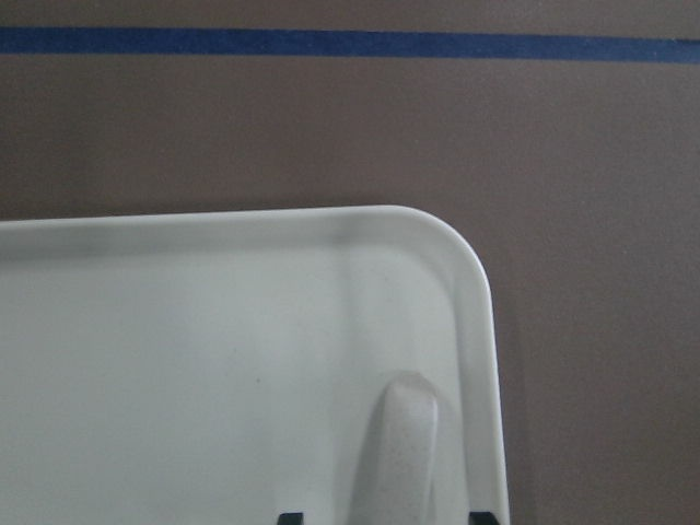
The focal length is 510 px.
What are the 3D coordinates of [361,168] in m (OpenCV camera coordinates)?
(0.004, -0.035, 0.182)

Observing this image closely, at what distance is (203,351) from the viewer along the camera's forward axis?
0.171 m

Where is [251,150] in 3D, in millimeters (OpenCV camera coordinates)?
(-35, -41, 180)

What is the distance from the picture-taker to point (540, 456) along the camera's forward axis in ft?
0.585

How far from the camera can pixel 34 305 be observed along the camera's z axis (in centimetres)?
16.8

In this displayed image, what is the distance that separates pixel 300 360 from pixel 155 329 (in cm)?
4.9

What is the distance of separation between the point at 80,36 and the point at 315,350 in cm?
13.8

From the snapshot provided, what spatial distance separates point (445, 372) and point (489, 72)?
0.112 m

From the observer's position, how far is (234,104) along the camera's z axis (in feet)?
0.593

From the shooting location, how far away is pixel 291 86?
18.3 centimetres

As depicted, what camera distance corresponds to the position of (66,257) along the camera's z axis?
17.0cm

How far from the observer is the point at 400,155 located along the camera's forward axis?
18.4cm

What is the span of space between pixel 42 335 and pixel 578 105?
0.206 m

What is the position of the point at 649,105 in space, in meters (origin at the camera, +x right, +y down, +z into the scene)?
(0.114, -0.061, 0.194)

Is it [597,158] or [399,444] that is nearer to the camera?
[399,444]

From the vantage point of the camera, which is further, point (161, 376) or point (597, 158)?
point (597, 158)

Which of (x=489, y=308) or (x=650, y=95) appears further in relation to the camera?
(x=650, y=95)

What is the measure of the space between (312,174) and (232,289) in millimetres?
49

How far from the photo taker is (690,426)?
184 mm

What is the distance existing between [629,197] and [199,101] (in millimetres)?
161

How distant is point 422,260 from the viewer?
17.7cm
